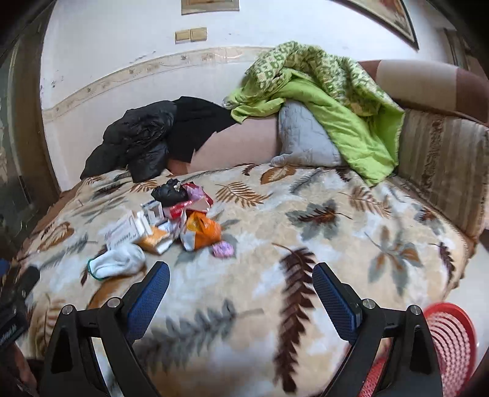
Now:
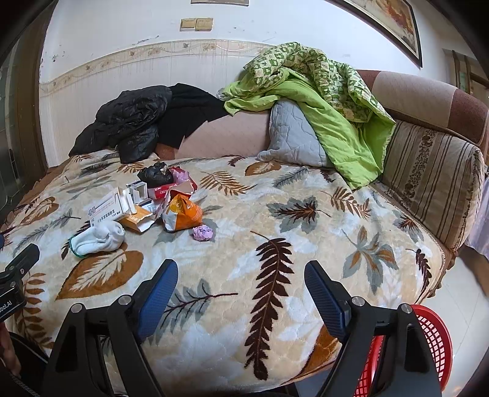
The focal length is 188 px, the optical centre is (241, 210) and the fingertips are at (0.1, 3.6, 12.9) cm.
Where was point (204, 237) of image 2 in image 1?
[225, 254]
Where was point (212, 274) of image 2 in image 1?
[236, 293]
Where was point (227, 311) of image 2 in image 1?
[253, 329]
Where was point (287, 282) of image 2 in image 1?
[313, 294]
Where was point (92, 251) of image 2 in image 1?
[112, 274]
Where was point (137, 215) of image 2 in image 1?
[154, 237]
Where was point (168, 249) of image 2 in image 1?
[190, 270]
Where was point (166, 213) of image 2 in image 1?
[184, 233]
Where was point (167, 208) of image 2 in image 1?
[184, 227]
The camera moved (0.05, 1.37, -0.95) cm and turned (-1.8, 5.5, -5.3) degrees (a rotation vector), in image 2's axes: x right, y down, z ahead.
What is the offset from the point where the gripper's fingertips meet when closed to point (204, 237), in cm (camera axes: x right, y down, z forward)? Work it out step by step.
Match in image 1: (225, 254)
Lens distortion: small
Corrected for the turn = (225, 254) rotated by (1.8, -5.5, 5.3) degrees = (203, 246)
Parallax in y = 246 - 237 = 9 px, too small to triangulate
Depth ≈ 31.0 cm
Right of the camera = (x - centre x) × depth / focal length = (204 - 241) × 31.0 / 188 = -6.1 cm
Down from the camera = (y - centre y) × depth / focal length = (237 - 210) × 31.0 / 188 = 4.5 cm
Offset = (right, down, depth) - fingertips = (-6.1, 4.5, 31.0) - (0.1, 3.6, 12.9) = (-6.2, 0.9, 18.1) cm
Between the fingers? no
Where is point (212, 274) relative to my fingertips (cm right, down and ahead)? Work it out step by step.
Match in image 1: (236, 293)
Lens distortion: too large to triangulate
Depth ≈ 25.0 cm
Right of the camera ≈ -4.0 cm
Down from the camera ≈ 9.0 cm
Offset = (right, down, depth) - fingertips = (-4.0, 9.0, 25.0) - (0.1, 3.6, 12.9) = (-4.1, 5.4, 12.1) cm
Between the fingers? no
